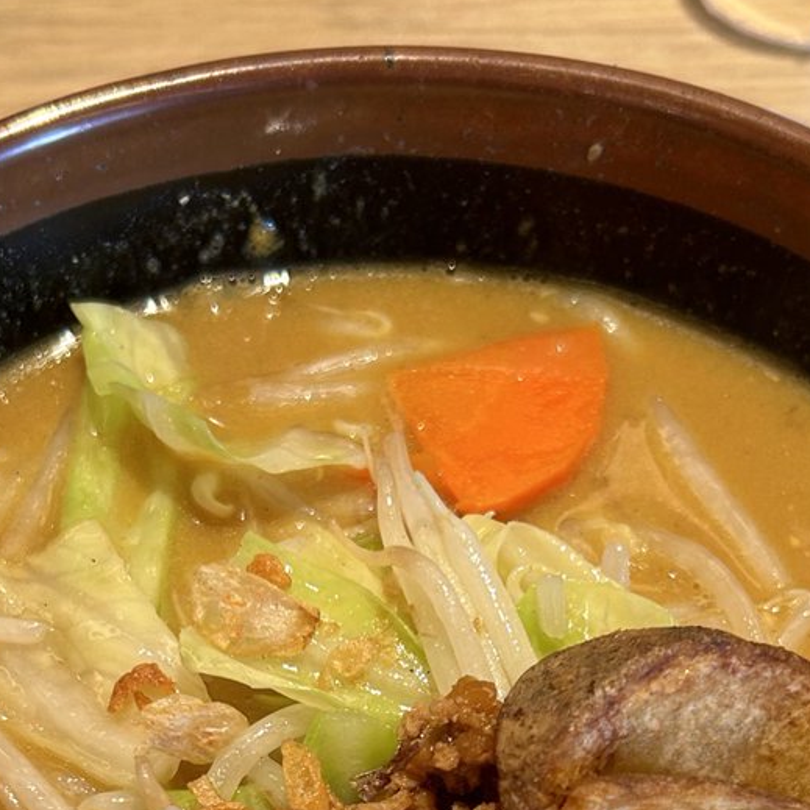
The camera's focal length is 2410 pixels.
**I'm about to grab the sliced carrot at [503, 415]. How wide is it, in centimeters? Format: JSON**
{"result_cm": 2.9}

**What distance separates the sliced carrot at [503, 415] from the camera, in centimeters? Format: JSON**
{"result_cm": 33.4}

